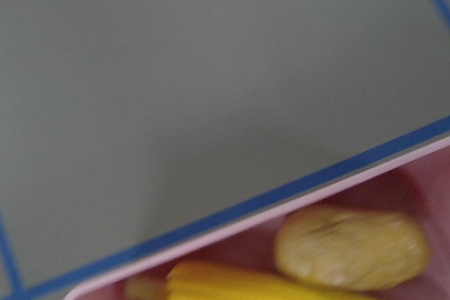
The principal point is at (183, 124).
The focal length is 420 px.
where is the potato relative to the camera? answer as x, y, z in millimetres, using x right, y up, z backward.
[101, -79, -268]
